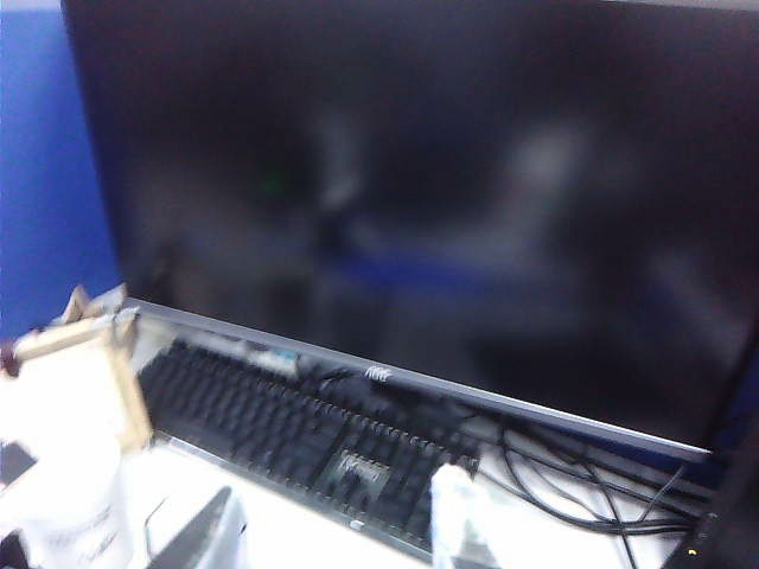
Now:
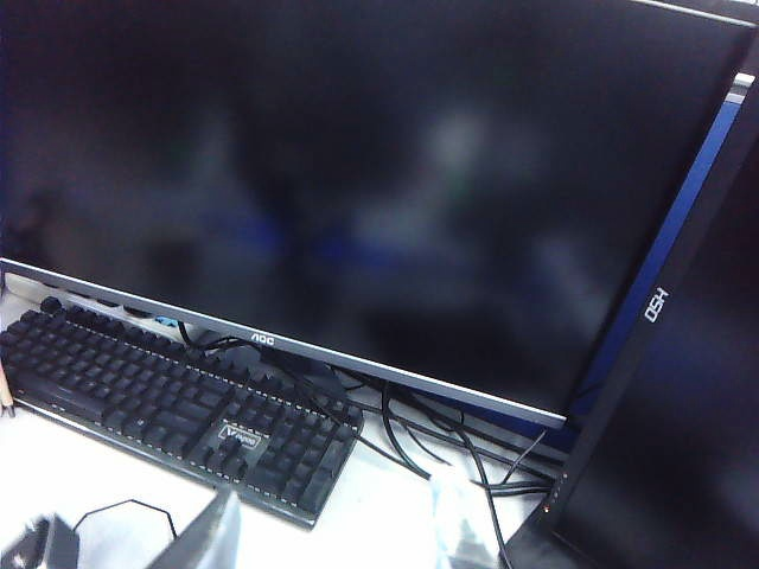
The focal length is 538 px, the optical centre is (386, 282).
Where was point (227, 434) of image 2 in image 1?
[348, 465]
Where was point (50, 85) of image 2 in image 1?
[176, 145]
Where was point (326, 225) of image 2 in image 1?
[433, 255]
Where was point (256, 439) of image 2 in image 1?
[377, 470]
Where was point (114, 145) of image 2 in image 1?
[233, 193]
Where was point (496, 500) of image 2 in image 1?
[631, 540]
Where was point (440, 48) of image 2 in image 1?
[544, 66]
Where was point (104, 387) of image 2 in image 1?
[233, 420]
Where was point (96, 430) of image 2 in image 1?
[227, 460]
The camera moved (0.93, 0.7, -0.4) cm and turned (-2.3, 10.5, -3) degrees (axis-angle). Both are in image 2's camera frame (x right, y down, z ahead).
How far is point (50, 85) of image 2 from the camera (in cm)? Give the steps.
In image 1: (176, 145)
Lens distortion: small
With the camera's turn undone = (176, 145) rotated by (2.3, -10.5, 3) degrees = (58, 93)
Parallax in x = 58 − 50 = 8 px, too small to triangulate
Estimated depth ≈ 46.6 cm
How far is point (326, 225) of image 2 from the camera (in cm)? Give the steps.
In image 1: (433, 255)
Lens distortion: small
With the camera's turn undone = (433, 255) rotated by (2.3, -10.5, 3) degrees = (336, 233)
Parallax in x = 336 − 326 = 10 px
Pixels from centre = 336 − 386 = -50 px
Depth = (focal length × move right − pixels from centre × move ahead) / parallax = (538 × 0.93 − (-50) × (-0.4)) / 10 = (500.34 − 20) / 10 = 480.34 / 10 = 48.0 cm
